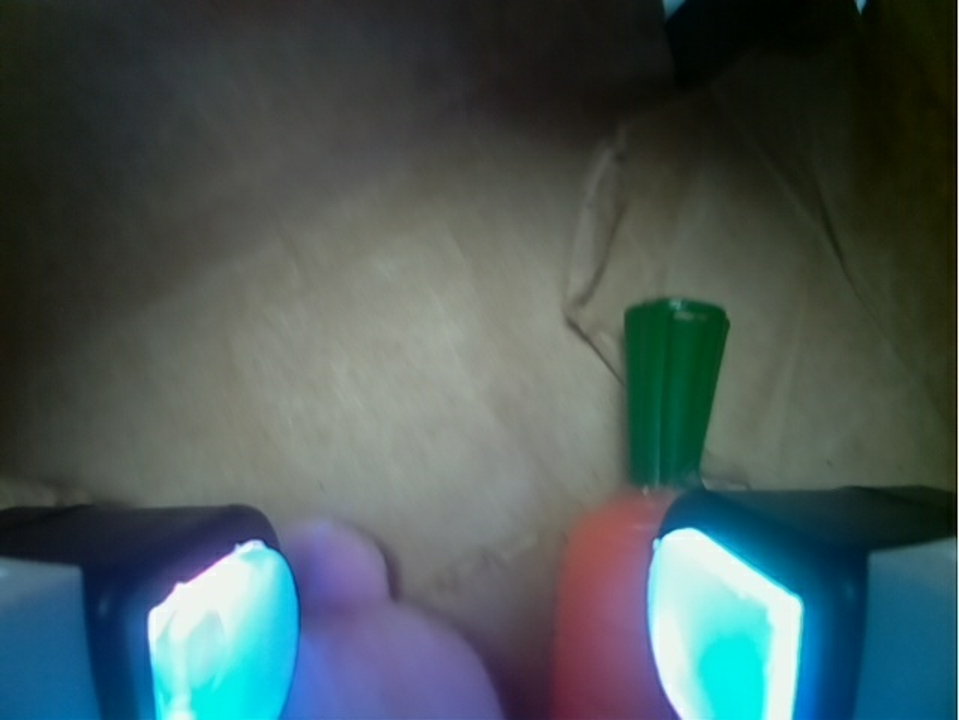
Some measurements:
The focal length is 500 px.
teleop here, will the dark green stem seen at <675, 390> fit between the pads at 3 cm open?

yep

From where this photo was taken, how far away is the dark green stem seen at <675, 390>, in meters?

Roughly 0.091 m.

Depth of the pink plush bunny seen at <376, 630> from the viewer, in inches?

The depth is 3.4 in.

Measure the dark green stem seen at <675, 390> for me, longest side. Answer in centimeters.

close to 3.5 cm

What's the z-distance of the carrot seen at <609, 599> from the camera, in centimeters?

Somewhere near 8.6 cm.

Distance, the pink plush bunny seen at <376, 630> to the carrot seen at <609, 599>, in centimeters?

They're about 4.1 cm apart.

